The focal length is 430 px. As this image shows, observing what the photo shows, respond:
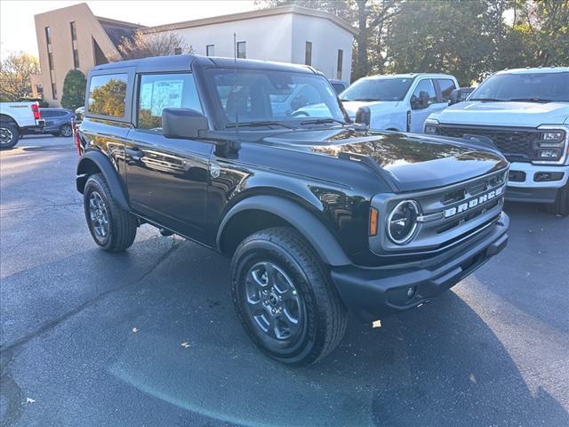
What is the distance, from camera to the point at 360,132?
12.2 feet

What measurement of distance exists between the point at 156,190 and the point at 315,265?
72.9 inches

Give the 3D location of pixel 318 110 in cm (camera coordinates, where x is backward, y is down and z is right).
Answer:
(-397, -94, 31)

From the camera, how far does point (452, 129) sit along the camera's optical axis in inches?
239

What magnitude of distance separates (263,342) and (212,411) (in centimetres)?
59

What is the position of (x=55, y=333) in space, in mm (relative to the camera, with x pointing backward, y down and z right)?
(-3256, 897, -1717)

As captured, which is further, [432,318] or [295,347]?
[432,318]

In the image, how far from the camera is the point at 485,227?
310 cm

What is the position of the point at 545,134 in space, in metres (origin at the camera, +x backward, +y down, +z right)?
(-5.40, -0.98, 3.25)

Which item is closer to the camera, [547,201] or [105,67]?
[105,67]

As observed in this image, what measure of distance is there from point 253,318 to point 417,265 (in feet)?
3.92

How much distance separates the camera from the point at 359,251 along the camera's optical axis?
7.86 ft

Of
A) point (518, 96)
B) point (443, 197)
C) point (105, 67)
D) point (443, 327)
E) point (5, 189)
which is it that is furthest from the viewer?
point (5, 189)

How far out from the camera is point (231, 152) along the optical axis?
304 cm

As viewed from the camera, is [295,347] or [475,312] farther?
[475,312]

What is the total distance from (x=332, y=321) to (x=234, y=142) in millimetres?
1394

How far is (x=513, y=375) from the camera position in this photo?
2.76 metres

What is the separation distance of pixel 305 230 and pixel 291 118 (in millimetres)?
1436

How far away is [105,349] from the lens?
3062mm

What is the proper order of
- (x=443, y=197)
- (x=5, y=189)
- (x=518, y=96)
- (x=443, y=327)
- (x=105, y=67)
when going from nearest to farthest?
(x=443, y=197) → (x=443, y=327) → (x=105, y=67) → (x=518, y=96) → (x=5, y=189)

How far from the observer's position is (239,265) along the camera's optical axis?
9.84ft

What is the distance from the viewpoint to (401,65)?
2550 cm

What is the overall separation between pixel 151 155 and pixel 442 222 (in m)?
2.45
